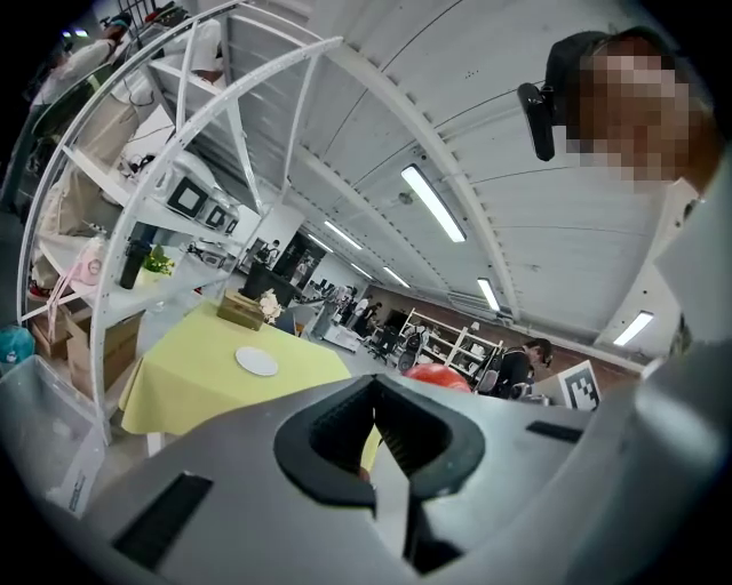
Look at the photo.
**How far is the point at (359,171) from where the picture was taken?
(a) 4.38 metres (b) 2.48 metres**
(b)

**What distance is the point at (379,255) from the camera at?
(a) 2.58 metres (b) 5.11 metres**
(b)

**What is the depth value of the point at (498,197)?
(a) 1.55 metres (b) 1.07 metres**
(a)

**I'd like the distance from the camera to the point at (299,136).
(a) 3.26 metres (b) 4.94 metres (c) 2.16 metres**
(c)

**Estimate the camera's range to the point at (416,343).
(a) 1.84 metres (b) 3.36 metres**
(b)

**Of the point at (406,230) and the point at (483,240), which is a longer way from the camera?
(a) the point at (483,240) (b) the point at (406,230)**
(b)

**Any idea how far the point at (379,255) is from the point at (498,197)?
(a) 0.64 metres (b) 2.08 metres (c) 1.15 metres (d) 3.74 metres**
(d)

